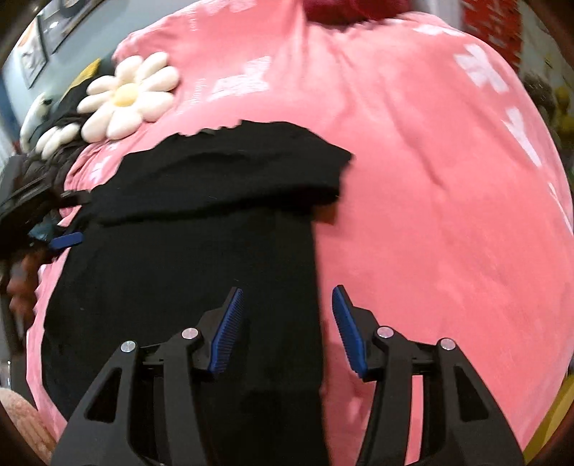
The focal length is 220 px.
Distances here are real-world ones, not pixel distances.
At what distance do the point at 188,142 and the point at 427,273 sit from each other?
1.237 ft

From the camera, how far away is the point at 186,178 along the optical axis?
25.7 centimetres

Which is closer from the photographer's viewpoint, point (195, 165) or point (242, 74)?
point (195, 165)

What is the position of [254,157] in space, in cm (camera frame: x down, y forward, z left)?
(-8.8, 24.9, 3.8)

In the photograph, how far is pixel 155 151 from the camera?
1.087ft

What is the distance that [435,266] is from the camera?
6.85 inches

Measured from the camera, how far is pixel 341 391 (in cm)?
12.8

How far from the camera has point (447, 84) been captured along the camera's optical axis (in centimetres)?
24.9

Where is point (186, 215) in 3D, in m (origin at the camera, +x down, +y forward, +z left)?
(-0.019, 0.223, 0.108)

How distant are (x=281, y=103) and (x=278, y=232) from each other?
1.143ft

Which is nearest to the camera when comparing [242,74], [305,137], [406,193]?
[406,193]

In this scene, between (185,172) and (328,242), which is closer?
(328,242)

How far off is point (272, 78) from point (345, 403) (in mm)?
775

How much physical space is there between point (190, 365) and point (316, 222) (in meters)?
0.17

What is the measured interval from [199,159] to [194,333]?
0.26m

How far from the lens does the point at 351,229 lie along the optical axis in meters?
0.21

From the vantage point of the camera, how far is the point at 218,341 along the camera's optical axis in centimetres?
7.2

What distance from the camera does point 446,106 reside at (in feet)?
0.82

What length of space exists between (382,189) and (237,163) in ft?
0.56

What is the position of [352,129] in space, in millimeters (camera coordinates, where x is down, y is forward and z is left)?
(-169, 328, -107)

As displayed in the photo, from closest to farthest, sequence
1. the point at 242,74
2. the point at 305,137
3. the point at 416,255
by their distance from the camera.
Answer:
the point at 416,255 < the point at 305,137 < the point at 242,74

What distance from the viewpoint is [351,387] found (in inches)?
5.08
